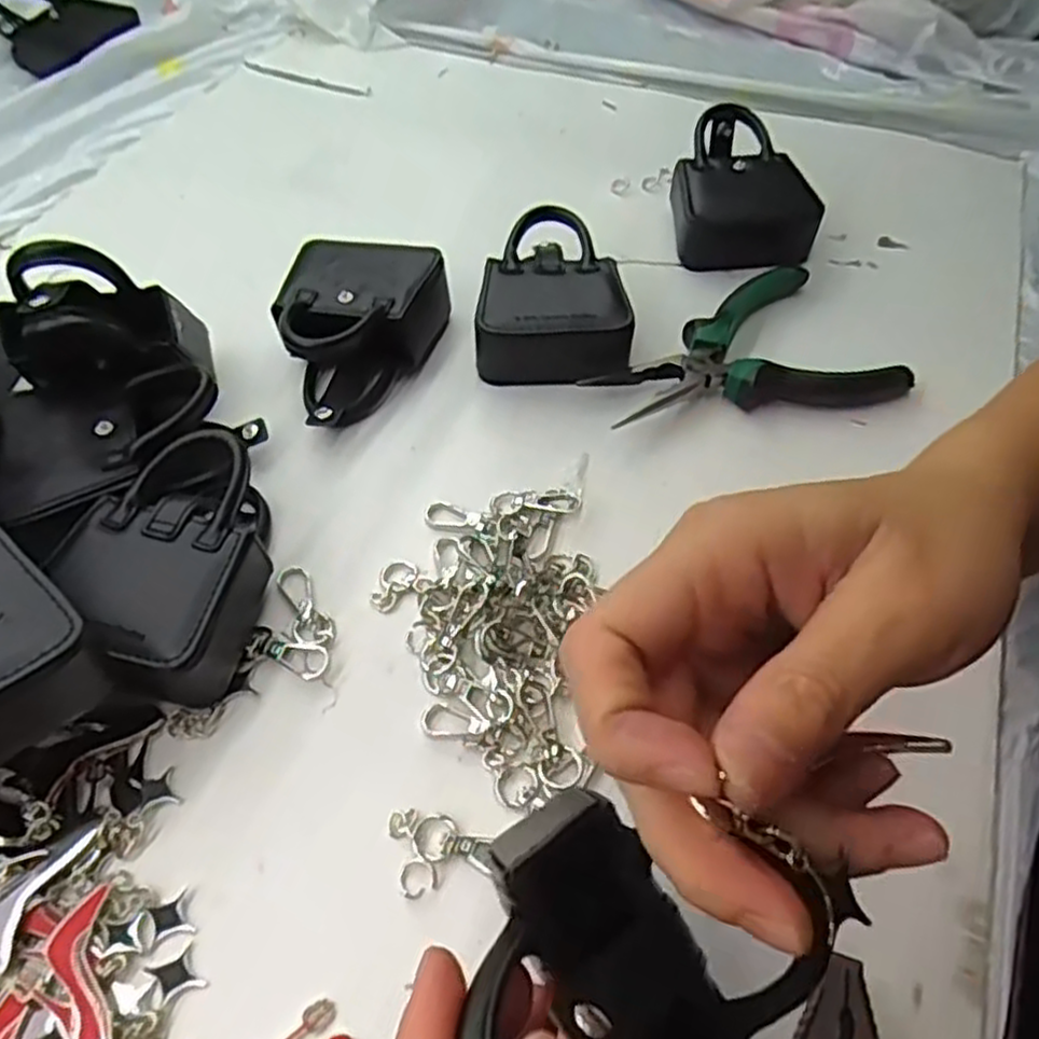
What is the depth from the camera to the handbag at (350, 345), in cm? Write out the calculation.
Opposite edges: (343, 240), (343, 428)
Physical size across the view ≈ 9.4 cm
Size in the image = 428 - 240 = 188 px
Focal length ≈ 800 px
Depth = focal length · physical size / size in the image = 800 · 9.4 / 188 = 40.0 cm
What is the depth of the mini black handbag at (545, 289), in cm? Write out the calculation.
Opposite edges: (554, 205), (554, 384)
Physical size across the view ≈ 9.4 cm
Size in the image = 384 - 205 = 179 px
Depth = focal length · physical size / size in the image = 800 · 9.4 / 179 = 42.0 cm
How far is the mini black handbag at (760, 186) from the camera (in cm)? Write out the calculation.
Opposite edges: (729, 102), (729, 271)
Physical size across the view ≈ 9.9 cm
Size in the image = 271 - 102 = 169 px
Depth = focal length · physical size / size in the image = 800 · 9.9 / 169 = 46.9 cm
